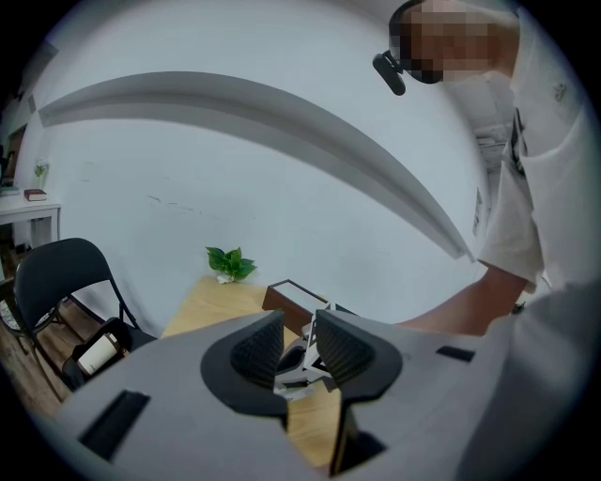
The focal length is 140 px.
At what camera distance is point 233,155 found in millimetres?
505

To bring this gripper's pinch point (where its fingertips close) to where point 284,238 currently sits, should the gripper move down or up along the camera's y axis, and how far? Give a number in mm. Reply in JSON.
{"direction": "up", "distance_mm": 61}

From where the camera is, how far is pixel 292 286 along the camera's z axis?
55.7cm

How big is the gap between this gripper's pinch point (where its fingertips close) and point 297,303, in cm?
34.2

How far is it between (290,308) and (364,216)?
0.60 metres

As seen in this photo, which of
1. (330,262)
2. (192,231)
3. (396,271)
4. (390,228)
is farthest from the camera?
(396,271)

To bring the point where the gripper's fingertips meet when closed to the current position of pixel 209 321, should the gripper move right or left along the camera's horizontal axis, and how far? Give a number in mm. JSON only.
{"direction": "left", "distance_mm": 269}

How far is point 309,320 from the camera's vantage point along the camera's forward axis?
0.39 m

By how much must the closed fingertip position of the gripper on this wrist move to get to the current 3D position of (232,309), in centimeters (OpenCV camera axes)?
(-23.8, 18.0, 31.0)

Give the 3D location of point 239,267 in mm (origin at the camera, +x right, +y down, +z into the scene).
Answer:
(-257, 115, 562)

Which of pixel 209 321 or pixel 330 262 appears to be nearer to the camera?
pixel 209 321

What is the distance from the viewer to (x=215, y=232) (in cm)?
54.4

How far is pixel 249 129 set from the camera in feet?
1.63

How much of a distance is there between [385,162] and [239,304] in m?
0.89

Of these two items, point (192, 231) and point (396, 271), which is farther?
point (396, 271)

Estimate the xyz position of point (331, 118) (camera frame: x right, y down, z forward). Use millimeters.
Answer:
(116, -471, 445)

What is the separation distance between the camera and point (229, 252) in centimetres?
53.4

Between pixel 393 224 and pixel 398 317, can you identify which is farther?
pixel 398 317

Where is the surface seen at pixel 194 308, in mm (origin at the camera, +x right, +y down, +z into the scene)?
(-327, 212, 351)

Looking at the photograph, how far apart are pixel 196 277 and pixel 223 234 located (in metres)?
0.24

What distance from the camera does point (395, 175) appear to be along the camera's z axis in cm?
65.5

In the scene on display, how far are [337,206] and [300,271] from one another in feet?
1.22

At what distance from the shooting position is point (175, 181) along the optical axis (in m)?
0.46

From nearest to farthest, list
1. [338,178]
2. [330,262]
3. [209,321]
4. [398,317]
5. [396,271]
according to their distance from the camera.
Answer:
[209,321] → [338,178] → [330,262] → [396,271] → [398,317]

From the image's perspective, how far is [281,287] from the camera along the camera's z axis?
0.52m

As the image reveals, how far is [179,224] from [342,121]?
0.78 m

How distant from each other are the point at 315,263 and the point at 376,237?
15.84 inches
